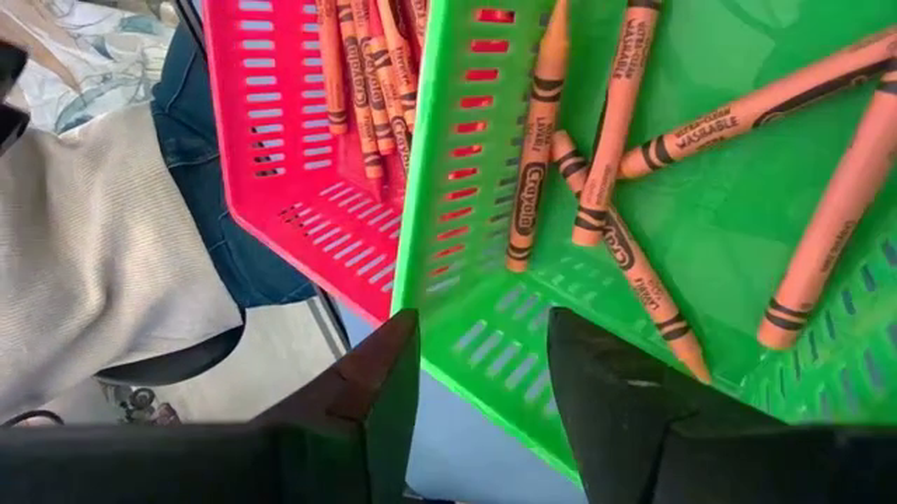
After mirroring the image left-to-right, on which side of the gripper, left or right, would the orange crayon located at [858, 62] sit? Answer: left
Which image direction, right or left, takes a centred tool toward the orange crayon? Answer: right
